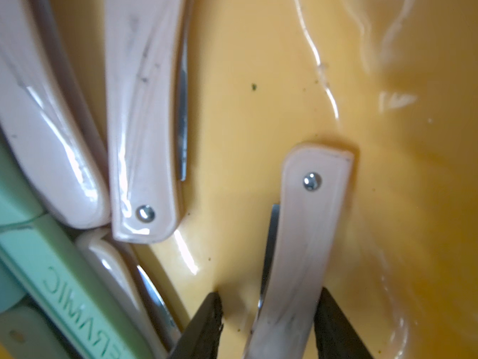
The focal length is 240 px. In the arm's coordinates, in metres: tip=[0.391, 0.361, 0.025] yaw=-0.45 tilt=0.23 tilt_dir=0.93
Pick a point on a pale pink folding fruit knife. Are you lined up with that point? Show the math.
Pale pink folding fruit knife: pixel (299, 255)
Where the gripper would land: (265, 305)
Offset right in the image ≈ 0.011 m
Offset up in the image ≈ 0.026 m
Image right, in the arm's axes = (cos(yaw), sin(yaw)) = (cos(-0.45), sin(-0.45)) = (0.900, -0.435)
Image up, in the arm's axes = (-sin(yaw), cos(yaw)) = (0.435, 0.900)
Move = offset right × image right + offset up × image up = 0.011 × (0.900, -0.435) + 0.026 × (0.435, 0.900) = (0.021, 0.019) m
Goal = tip + move = (0.391, 0.361) + (0.021, 0.019) = (0.412, 0.380) m
Length of the move = √(0.021² + 0.019²) = 0.028 m
Lined up (within 0.02 m)? 0.028 ≥ 0.02, so no
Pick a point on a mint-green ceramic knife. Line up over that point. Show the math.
Mint-green ceramic knife: pixel (73, 283)
Where the gripper would land: (265, 305)
Offset right in the image ≈ -0.062 m
Offset up in the image ≈ 0.019 m
Image right, in the arm's axes = (cos(yaw), sin(yaw)) = (cos(-0.45), sin(-0.45)) = (0.900, -0.435)
Image up, in the arm's axes = (-sin(yaw), cos(yaw)) = (0.435, 0.900)
Move = offset right × image right + offset up × image up = -0.062 × (0.900, -0.435) + 0.019 × (0.435, 0.900) = (-0.048, 0.044) m
Goal = tip + move = (0.391, 0.361) + (-0.048, 0.044) = (0.343, 0.405) m
Length of the move = √((-0.048)² + 0.044²) = 0.065 m
Already lined up (within 0.02 m)? 0.065 ≥ 0.02, so no
